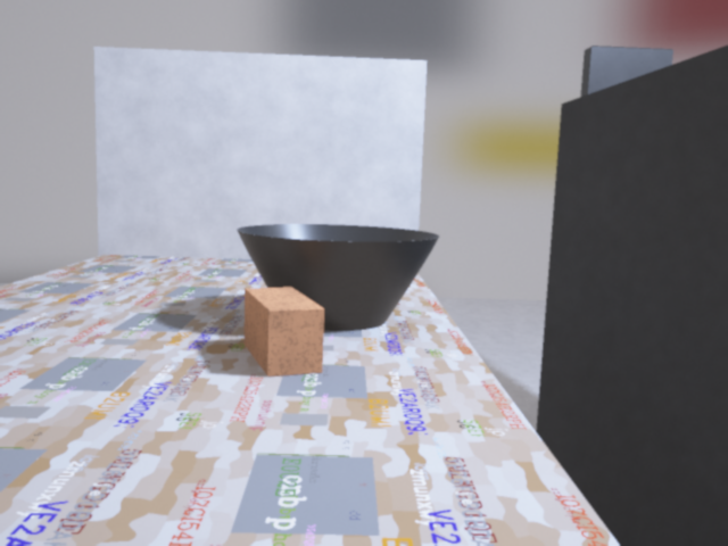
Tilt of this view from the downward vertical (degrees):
82
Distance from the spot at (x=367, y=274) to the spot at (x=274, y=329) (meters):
0.17
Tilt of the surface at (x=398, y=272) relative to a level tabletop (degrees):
61
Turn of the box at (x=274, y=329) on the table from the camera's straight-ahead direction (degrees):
21
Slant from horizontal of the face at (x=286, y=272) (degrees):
61
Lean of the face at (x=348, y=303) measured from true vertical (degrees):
30
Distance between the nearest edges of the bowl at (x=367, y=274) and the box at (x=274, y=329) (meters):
0.03
